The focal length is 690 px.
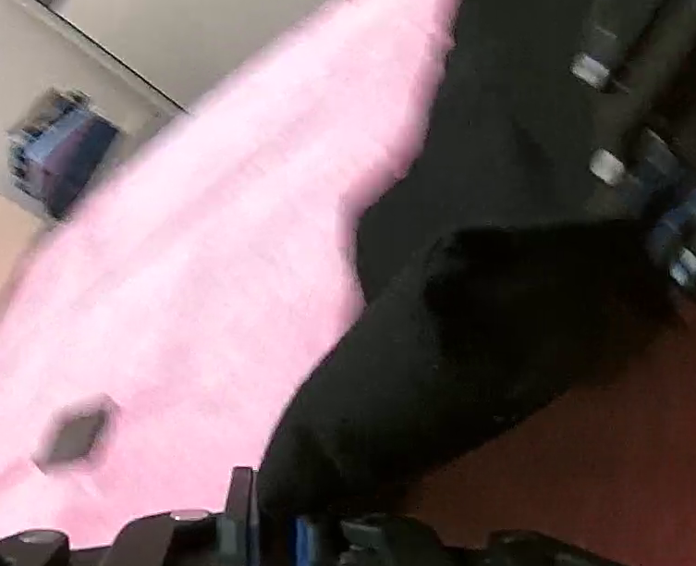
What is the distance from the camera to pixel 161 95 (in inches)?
93.13

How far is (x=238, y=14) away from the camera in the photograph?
2.005 m

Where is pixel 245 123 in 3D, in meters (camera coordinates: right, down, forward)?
(-0.148, -0.236, 0.997)

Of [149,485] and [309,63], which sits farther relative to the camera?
[309,63]

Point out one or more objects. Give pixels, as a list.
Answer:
- black garment (485, 303)

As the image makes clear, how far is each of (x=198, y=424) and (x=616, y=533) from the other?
0.387 m

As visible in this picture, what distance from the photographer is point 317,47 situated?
961 mm

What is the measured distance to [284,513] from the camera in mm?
126

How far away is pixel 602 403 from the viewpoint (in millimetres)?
281

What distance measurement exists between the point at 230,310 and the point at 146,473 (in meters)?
0.168

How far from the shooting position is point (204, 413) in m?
0.554

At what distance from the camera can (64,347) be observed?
1.050m

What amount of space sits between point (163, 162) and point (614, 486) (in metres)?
1.182

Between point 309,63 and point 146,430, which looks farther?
point 309,63

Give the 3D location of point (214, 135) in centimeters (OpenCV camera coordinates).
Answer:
(-21.5, -24.4, 110.7)

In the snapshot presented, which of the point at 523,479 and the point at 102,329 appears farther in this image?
the point at 102,329

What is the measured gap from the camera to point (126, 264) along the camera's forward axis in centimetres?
104.3

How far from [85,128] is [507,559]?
2109 mm
